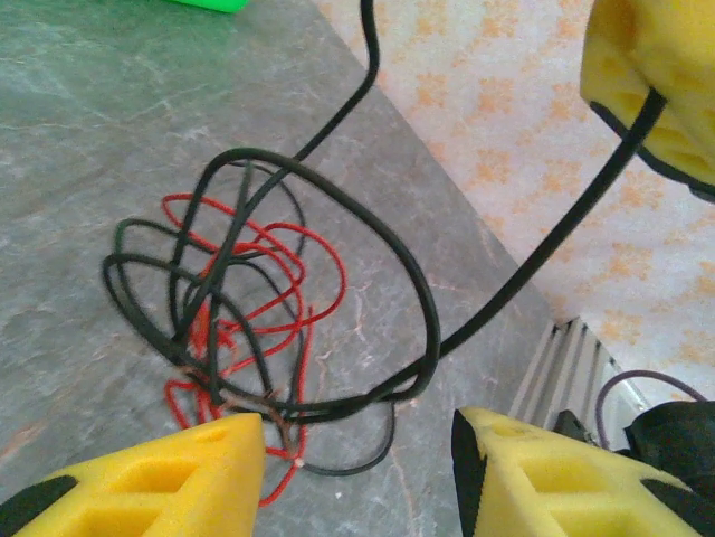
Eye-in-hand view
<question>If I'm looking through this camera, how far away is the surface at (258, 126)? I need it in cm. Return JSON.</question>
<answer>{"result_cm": 38}</answer>
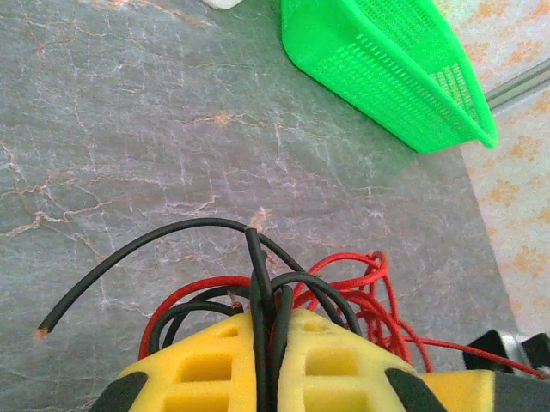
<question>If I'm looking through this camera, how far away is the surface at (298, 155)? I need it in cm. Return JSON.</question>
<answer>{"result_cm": 32}</answer>
